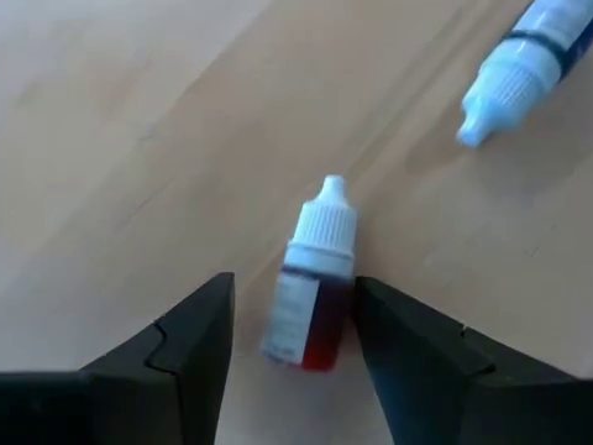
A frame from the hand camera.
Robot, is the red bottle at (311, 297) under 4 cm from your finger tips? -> Yes.
